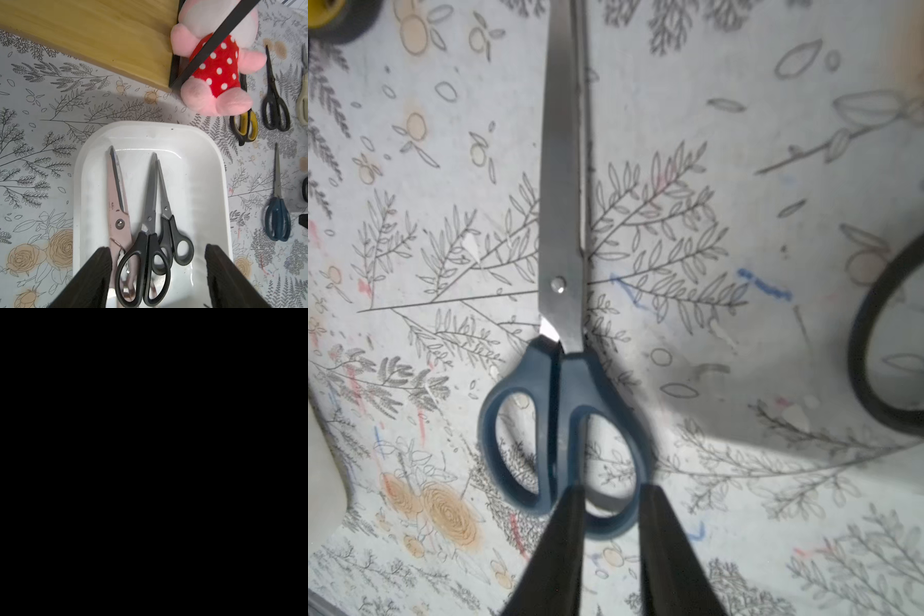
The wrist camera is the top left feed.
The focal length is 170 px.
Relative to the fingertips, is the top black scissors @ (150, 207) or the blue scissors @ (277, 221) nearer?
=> In the comparison of the top black scissors @ (150, 207) and the blue scissors @ (277, 221), the gripper's nearest is the top black scissors.
